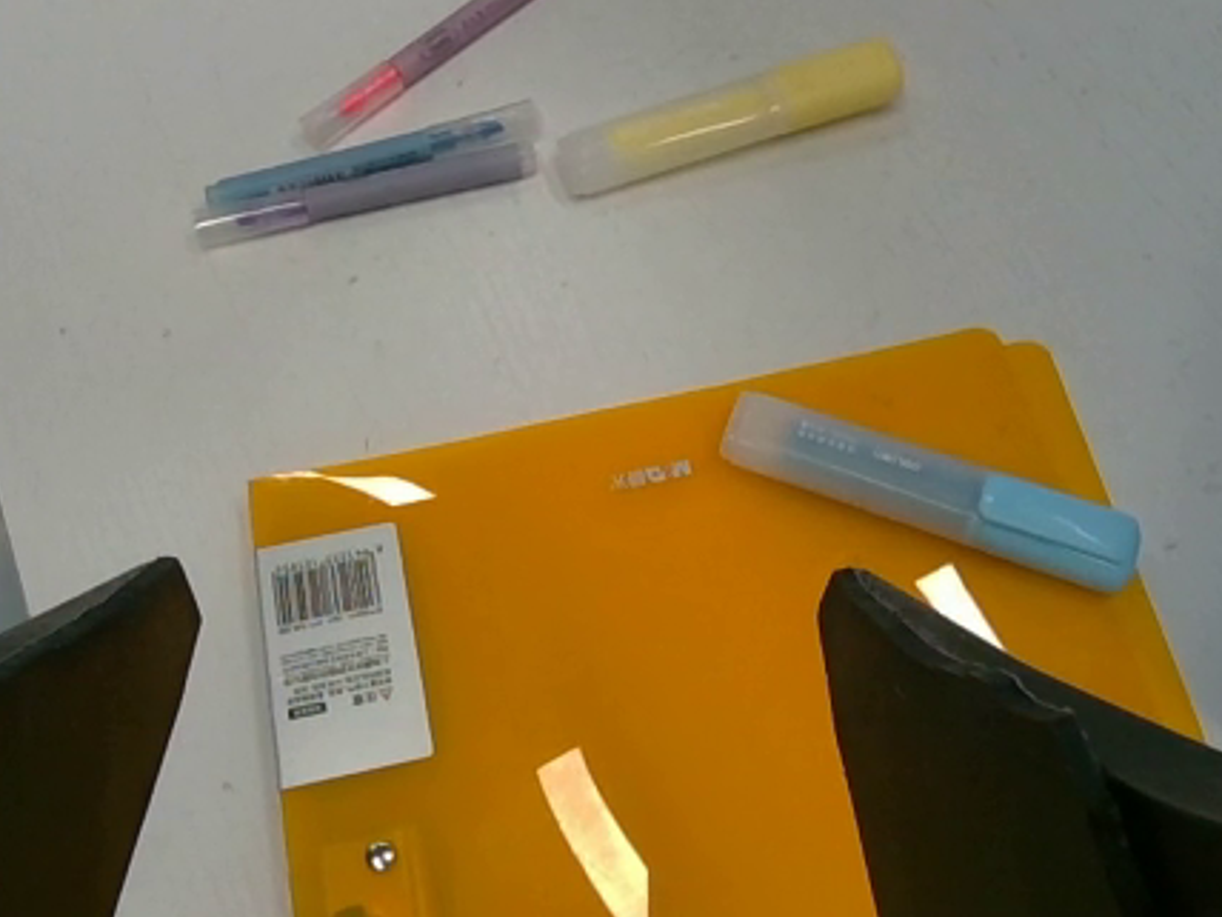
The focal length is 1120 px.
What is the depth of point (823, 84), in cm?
37.4
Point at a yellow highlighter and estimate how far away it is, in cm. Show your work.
Position in the image: (852, 81)
Endpoints: (559, 169), (900, 66)
Size in the image = √((900 - 559)² + (169 - 66)²) = 356 px
Actual size ≈ 12.0 cm
Distance from the camera = focal length × actual size / size in the image = 1120 × 12.0 / 356 = 37.8 cm
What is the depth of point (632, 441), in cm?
34.2
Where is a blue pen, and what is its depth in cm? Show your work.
Position in the image: (509, 124)
Endpoints: (208, 193), (539, 118)
Size in the image = √((539 - 208)² + (193 - 118)²) = 339 px
Actual size ≈ 12.0 cm
Distance from the camera = focal length × actual size / size in the image = 1120 × 12.0 / 339 = 39.6 cm
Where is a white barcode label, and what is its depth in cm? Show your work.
Position in the image: (344, 675)
Endpoints: (322, 537), (358, 772)
Size in the image = √((358 - 322)² + (772 - 537)²) = 238 px
Actual size ≈ 6.9 cm
Distance from the camera = focal length × actual size / size in the image = 1120 × 6.9 / 238 = 32.5 cm
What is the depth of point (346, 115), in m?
0.403
